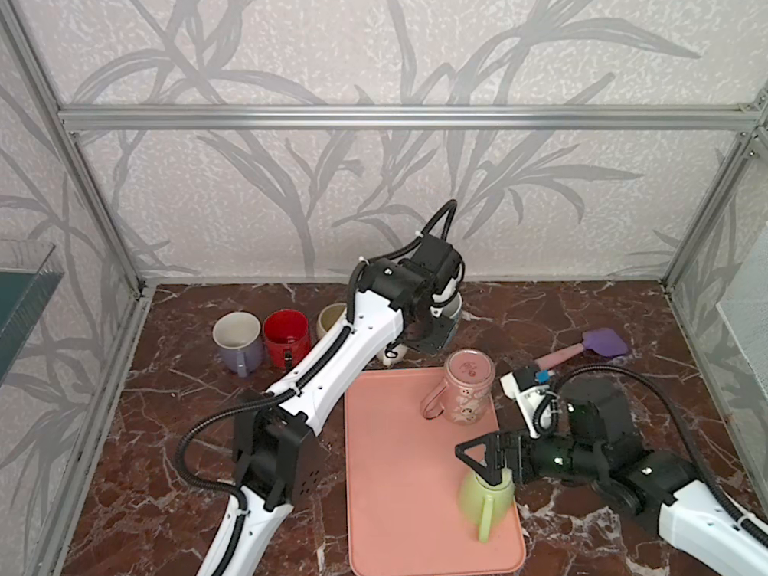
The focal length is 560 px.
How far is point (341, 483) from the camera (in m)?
0.930
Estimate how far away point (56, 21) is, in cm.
85.6
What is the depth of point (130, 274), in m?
1.242
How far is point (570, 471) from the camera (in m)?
0.688
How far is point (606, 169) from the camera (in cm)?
107.7
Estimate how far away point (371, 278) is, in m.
0.690
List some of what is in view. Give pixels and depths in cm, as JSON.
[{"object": "lavender purple mug", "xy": [237, 334], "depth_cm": 106.1}, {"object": "purple pink spatula", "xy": [606, 342], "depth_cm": 114.0}]
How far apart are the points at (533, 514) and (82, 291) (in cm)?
92.1
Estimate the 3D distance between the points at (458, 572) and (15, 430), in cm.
72.7
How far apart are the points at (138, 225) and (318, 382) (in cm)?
74.8
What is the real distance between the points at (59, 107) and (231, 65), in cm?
30.3
